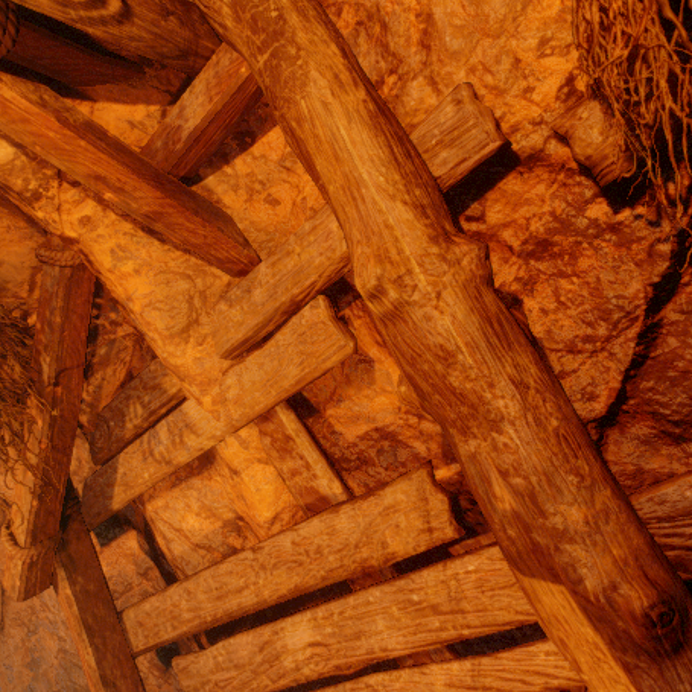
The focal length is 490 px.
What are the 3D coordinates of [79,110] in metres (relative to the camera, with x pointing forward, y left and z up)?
(1.78, 1.01, 0.90)

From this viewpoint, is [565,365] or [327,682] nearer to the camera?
[565,365]

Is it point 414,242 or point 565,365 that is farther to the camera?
point 565,365

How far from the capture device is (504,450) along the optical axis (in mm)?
1275

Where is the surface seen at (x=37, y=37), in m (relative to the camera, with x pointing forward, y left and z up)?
(1.60, 1.07, 1.07)

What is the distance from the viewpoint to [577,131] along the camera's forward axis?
133 centimetres

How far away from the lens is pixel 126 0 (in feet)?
4.85

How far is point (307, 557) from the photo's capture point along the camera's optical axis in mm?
2034

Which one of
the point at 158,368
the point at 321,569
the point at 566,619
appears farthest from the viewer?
the point at 158,368

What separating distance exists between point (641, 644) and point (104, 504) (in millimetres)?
2560

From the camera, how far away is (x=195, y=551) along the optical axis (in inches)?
108

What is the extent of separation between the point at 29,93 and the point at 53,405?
4.53 feet

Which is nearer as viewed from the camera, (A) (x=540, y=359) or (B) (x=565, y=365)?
(A) (x=540, y=359)

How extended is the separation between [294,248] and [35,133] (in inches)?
39.3

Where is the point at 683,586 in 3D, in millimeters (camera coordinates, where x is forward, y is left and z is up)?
(1205, -798, -557)

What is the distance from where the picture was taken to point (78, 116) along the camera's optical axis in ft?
5.77

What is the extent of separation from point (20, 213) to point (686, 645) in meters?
2.94

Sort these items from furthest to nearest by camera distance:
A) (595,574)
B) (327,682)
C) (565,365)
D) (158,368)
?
(327,682) > (158,368) > (565,365) > (595,574)

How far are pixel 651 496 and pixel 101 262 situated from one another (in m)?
2.16

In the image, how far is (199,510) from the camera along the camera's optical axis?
2.69 metres

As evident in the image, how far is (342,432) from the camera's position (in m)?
2.23

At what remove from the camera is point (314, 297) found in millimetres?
1916

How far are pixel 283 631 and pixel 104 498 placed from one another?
4.15 ft
